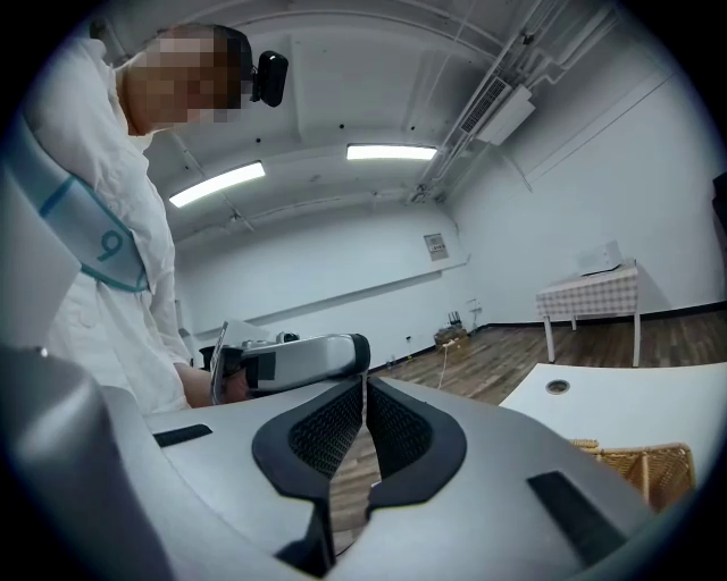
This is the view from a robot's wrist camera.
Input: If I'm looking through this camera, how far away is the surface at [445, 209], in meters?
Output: 3.379 m.
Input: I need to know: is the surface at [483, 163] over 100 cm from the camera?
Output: Yes.
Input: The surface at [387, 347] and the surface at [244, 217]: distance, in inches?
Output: 123.8 in.
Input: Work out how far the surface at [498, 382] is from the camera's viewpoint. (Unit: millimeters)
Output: 1326 mm.
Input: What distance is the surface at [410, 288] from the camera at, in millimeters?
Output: 3015 mm.
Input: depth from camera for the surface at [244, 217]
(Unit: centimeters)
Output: 225.2 cm.
